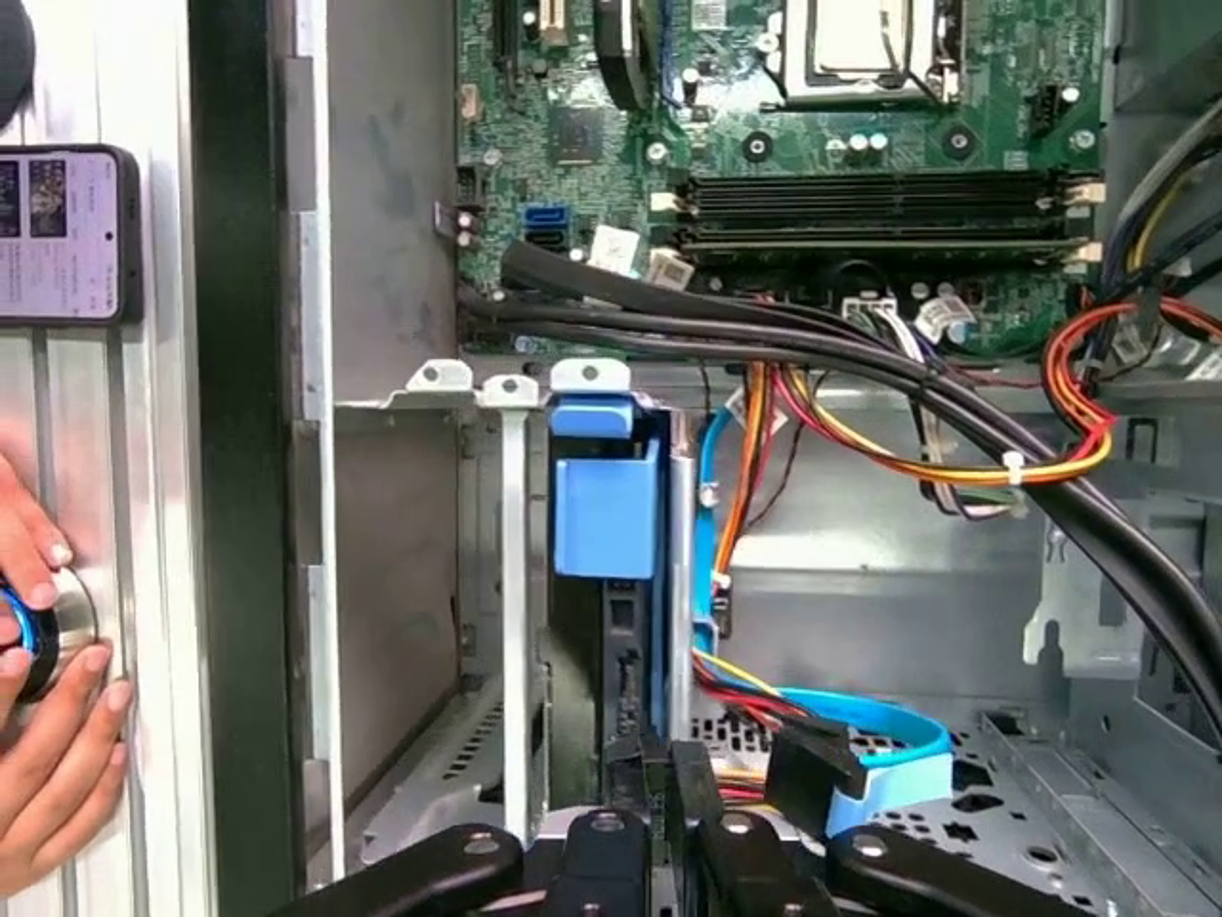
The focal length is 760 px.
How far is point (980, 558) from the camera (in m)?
0.308
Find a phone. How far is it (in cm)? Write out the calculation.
Location: (69, 199)
Opposite edges: (71, 146), (71, 325)
Span in pixels = 325 - 146 = 179 px
Actual span: about 7.9 cm
Depth = focal length * actual span / span in pixels = 760 * 7.9 / 179 = 33.5 cm
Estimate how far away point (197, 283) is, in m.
0.157
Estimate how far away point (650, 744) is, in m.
0.156
